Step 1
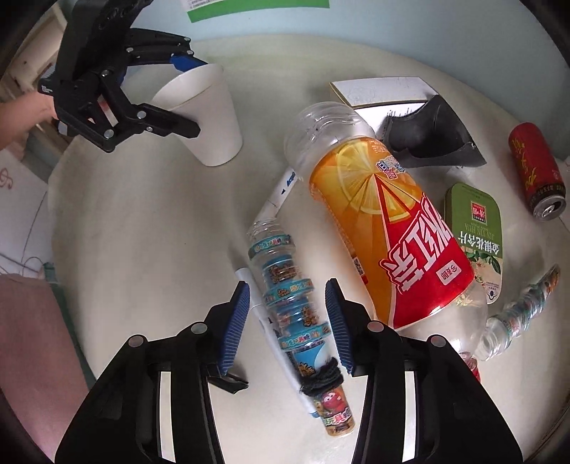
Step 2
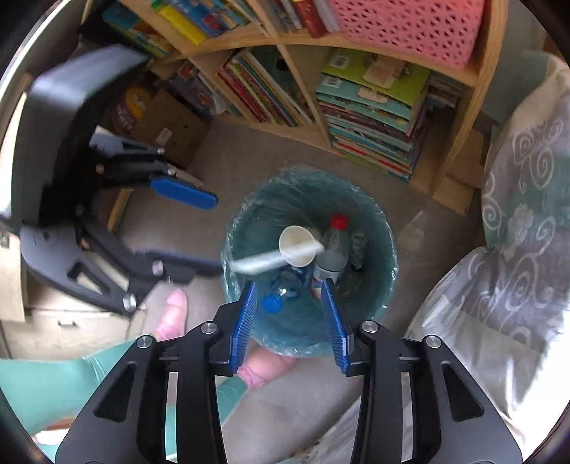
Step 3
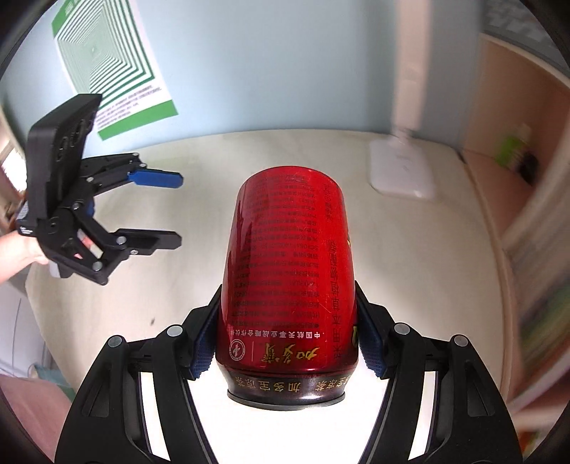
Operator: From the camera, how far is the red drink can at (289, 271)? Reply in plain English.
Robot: 8.3 cm from the camera.
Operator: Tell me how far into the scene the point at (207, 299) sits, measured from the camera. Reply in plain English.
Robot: 26.1 cm, roughly.
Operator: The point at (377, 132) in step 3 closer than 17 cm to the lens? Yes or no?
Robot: No
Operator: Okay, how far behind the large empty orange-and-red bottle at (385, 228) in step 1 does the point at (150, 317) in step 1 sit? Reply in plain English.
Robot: by 6.7 cm
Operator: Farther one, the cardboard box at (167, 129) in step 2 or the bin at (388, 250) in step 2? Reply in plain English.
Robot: The cardboard box, I'd say.
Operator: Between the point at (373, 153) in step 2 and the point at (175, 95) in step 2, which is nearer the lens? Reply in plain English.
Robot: That's the point at (373, 153) in step 2.
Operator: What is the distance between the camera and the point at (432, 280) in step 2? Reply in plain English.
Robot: The depth is 39.7 cm.
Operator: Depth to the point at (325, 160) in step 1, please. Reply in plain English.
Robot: 12.7 cm.
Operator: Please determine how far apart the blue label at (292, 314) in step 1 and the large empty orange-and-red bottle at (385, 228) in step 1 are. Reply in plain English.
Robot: roughly 7.0 cm
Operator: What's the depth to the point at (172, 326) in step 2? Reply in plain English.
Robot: Roughly 58.8 cm from the viewpoint.
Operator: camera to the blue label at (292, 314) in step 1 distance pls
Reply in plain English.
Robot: The camera is 11.9 cm from the blue label at (292, 314) in step 1.
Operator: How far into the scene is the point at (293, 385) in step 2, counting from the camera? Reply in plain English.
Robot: 47.7 cm from the camera.
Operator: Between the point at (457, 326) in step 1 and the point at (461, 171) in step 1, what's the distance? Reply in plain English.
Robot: Best guess: 15.4 cm.
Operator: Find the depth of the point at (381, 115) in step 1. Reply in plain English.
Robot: Estimated at 15.9 cm.
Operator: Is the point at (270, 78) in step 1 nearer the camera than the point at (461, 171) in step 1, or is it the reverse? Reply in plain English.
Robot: Should be the point at (461, 171) in step 1.
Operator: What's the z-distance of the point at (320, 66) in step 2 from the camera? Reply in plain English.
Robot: I'd estimate 30.8 cm.
